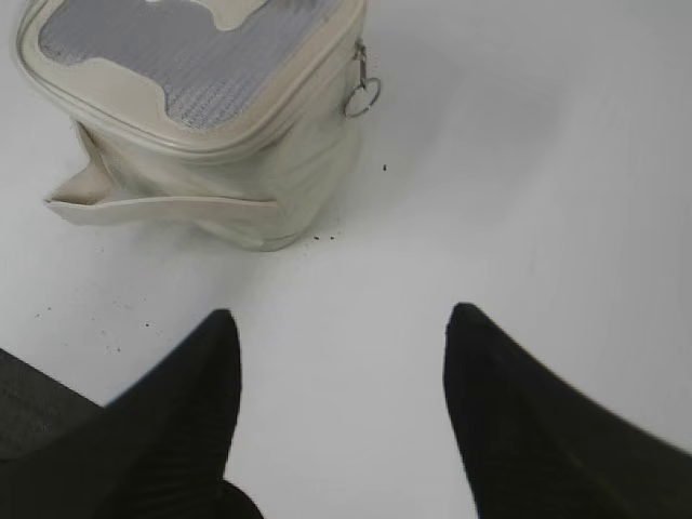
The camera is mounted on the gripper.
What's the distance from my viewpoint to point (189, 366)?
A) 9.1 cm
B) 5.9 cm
A
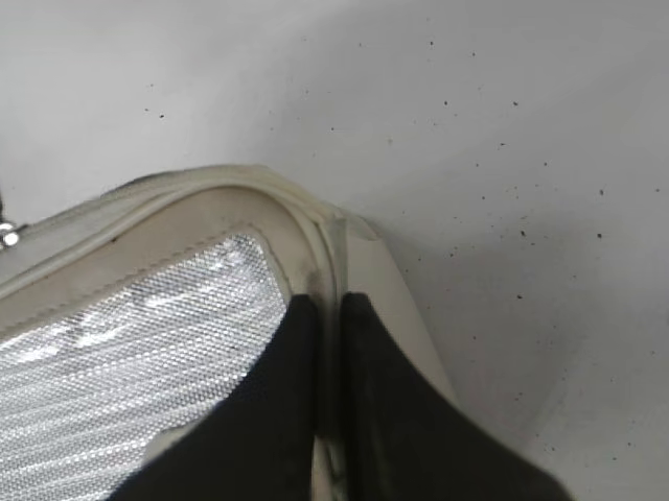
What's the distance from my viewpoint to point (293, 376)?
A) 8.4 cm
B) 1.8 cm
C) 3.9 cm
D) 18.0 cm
A
